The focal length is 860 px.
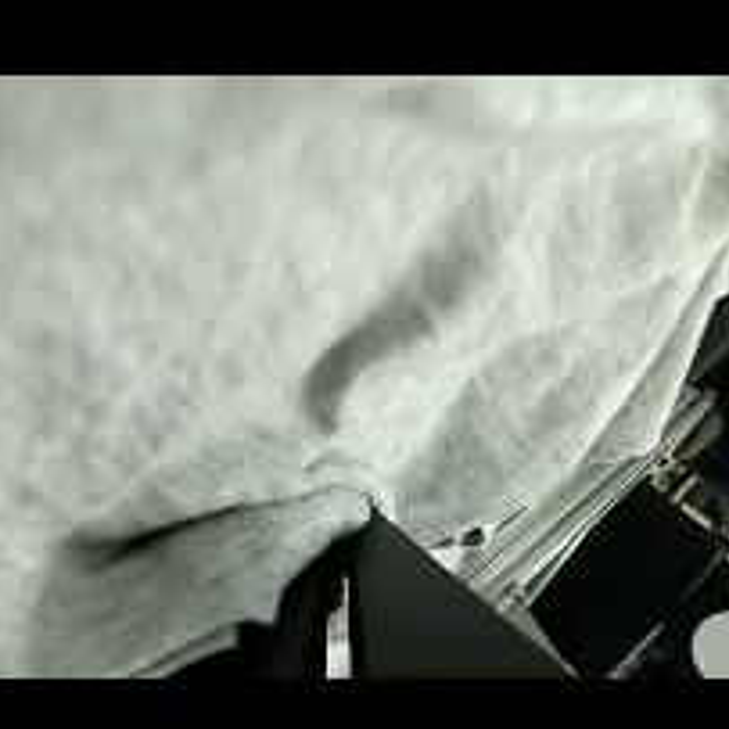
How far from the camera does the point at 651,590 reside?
56.4 cm

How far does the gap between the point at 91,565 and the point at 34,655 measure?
0.022m

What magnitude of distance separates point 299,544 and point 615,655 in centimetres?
52.1

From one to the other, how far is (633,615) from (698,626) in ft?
0.130

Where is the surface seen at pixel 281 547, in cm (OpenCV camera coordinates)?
(-1.3, 2.8, 13.1)

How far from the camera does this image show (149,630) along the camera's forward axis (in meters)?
0.109

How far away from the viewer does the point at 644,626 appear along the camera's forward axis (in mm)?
570

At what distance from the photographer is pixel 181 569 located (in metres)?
0.123

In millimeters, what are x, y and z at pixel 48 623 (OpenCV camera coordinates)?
(-39, 32, 104)

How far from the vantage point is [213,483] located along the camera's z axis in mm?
129

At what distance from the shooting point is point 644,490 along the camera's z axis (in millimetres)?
590

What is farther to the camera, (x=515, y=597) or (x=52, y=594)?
(x=515, y=597)

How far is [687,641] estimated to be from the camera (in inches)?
22.06

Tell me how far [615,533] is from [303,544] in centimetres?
48.8

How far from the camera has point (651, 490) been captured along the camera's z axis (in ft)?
1.935

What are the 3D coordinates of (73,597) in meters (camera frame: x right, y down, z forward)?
(-0.038, 0.031, 0.111)

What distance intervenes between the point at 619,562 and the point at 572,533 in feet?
0.314

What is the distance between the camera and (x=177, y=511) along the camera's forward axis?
12.5 centimetres
